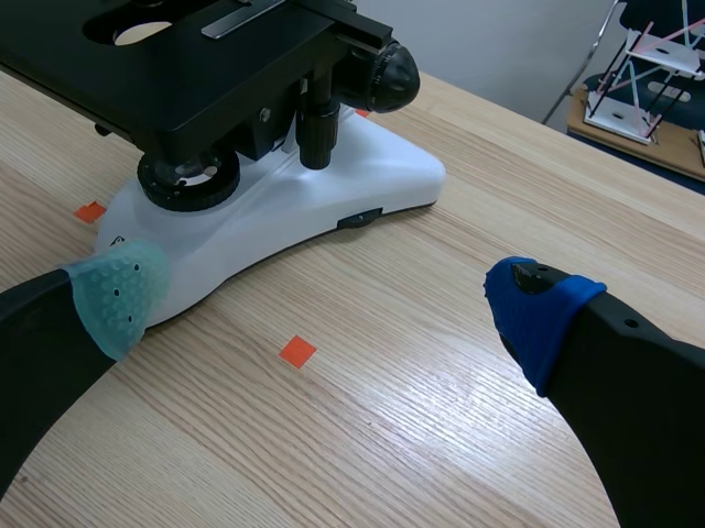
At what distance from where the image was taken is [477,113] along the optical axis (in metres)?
0.527

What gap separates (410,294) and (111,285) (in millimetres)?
274

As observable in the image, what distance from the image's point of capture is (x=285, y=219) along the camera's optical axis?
32.0 centimetres

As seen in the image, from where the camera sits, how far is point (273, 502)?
9.90 inches

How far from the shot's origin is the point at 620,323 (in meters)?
0.078

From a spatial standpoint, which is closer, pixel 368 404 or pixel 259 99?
pixel 259 99

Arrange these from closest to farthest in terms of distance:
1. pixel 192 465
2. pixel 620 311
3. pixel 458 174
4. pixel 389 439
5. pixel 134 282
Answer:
pixel 620 311 < pixel 134 282 < pixel 192 465 < pixel 389 439 < pixel 458 174

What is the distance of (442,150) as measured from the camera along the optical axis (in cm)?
47.5

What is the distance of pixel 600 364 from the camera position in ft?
0.267

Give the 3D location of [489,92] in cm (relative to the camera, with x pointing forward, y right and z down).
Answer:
(136.4, 41.4, -53.8)

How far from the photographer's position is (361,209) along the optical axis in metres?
0.365

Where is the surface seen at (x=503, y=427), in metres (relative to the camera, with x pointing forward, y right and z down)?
(0.295, 0.100, 0.114)

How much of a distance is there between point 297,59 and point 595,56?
132.2 cm

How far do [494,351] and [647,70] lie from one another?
44.74 inches

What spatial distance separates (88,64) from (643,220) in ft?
1.625

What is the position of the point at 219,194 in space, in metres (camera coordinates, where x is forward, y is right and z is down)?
(0.279, -0.090, -0.044)

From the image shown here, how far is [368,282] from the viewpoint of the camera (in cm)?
35.4

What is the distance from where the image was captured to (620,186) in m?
0.477

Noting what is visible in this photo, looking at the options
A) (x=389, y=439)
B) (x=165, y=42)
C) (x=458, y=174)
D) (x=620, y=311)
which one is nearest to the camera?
(x=620, y=311)

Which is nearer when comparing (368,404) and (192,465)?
(192,465)

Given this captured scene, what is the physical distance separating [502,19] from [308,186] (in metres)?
1.164

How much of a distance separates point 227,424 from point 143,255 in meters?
0.200

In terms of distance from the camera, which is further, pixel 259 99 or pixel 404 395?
pixel 404 395
